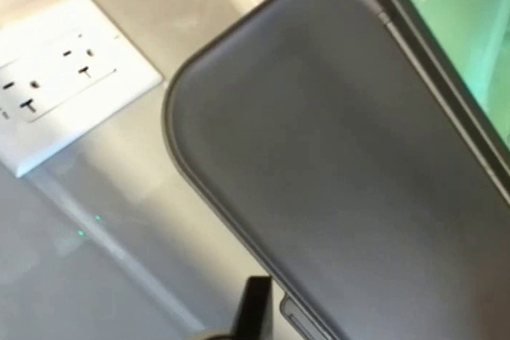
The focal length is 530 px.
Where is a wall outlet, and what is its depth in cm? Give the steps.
Position in the image: (40, 81)
Edge pixels: (5, 28), (78, 136)
Apparent size = √((78 - 5)² + (136 - 28)²) = 130 px
Physical size ≈ 7.0 cm
Distance = focal length × physical size / apparent size = 530 × 7.0 / 130 = 28.5 cm
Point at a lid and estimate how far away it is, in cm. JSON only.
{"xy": [323, 150], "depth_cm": 21.6}
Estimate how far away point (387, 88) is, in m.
0.23
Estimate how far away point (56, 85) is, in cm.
30.2
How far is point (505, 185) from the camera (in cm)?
24.8
